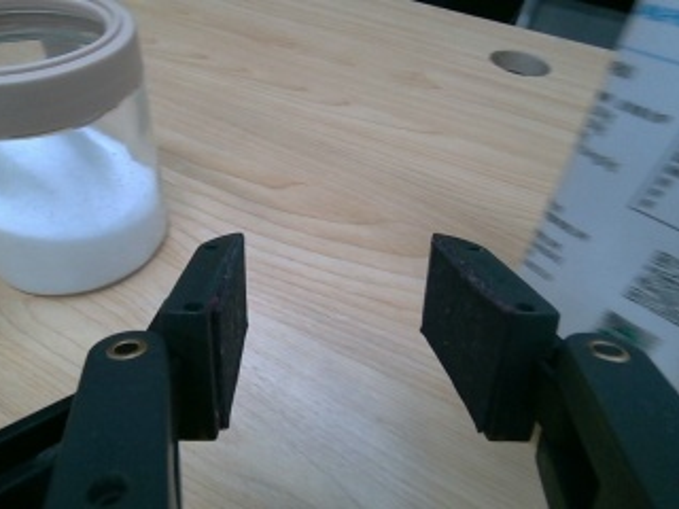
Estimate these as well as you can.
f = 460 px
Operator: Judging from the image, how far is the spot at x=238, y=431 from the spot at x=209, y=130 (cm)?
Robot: approx. 18.6 cm
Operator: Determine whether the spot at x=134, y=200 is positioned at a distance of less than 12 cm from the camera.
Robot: no
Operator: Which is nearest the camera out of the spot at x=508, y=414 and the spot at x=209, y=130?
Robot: the spot at x=508, y=414
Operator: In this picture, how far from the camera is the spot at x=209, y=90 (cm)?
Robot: approx. 30.5 cm
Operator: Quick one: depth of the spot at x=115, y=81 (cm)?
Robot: approx. 13.8 cm
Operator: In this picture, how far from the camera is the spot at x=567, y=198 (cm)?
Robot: approx. 13.0 cm
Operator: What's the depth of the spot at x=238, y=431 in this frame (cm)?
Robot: approx. 15.1 cm
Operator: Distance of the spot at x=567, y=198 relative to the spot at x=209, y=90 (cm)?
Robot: approx. 25.0 cm
